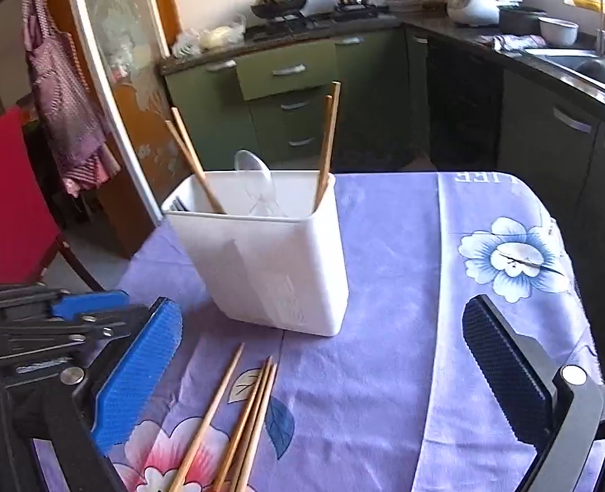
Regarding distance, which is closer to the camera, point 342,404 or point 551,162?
point 342,404

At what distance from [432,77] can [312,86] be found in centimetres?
58.4

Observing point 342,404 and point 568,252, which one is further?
point 568,252

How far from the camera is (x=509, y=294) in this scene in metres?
0.330

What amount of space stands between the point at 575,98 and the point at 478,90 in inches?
19.54

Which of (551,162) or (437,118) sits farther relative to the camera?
(437,118)

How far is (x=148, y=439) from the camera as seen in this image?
0.935ft

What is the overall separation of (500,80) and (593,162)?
1.427 feet

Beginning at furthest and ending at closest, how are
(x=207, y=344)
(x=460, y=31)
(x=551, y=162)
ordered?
(x=460, y=31) > (x=551, y=162) > (x=207, y=344)

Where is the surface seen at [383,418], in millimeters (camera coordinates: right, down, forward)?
(67, 151, 272)

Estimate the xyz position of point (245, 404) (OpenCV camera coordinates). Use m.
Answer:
(-0.055, 0.152, 0.306)

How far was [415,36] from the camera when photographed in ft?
4.458

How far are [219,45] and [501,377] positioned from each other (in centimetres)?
201.4

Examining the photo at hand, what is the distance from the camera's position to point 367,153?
196.5cm

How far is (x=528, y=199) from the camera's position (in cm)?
42.8

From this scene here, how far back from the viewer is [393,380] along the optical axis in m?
0.296

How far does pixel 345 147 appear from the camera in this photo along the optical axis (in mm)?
1930

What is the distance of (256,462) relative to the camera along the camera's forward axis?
0.855ft

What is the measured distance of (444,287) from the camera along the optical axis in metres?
0.359

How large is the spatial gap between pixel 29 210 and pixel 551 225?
156.4cm

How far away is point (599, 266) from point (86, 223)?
2684mm

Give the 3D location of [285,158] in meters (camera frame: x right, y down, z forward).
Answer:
(-0.098, -0.499, 1.963)

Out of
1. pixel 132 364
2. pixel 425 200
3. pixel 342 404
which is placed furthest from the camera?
pixel 425 200
